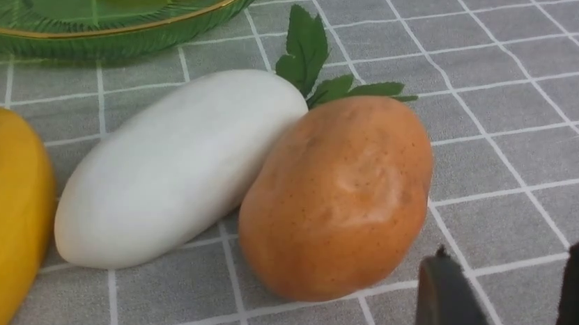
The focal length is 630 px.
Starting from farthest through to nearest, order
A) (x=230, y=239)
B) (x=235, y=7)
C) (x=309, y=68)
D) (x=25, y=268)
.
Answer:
(x=235, y=7), (x=309, y=68), (x=230, y=239), (x=25, y=268)

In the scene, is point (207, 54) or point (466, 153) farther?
point (207, 54)

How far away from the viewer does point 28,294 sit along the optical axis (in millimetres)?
249

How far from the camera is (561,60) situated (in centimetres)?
39.0

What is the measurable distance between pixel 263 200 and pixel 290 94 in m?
0.073

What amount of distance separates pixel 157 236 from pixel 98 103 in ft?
0.399

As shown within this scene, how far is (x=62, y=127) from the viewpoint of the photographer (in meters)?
0.325

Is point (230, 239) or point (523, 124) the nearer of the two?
point (230, 239)

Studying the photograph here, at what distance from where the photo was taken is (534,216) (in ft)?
0.963

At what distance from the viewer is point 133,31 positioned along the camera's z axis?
1.104 feet

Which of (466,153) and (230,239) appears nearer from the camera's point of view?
(230,239)

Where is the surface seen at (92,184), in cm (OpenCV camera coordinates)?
(-7.9, 0.9, 25.1)

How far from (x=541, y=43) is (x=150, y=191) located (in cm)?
27.7

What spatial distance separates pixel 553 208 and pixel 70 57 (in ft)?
0.863

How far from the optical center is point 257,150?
0.902 feet

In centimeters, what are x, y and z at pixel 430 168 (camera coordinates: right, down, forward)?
(5.9, 0.3, 26.7)

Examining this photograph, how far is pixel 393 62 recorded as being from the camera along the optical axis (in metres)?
0.381

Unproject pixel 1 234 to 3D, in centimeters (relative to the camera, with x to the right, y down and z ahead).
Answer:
(-10.5, 2.6, 22.8)

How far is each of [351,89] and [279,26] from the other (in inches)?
3.18

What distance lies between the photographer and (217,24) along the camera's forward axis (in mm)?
380

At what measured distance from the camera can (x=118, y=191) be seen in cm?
24.8

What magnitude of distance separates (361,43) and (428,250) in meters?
0.166

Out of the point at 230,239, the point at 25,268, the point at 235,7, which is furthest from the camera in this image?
the point at 235,7
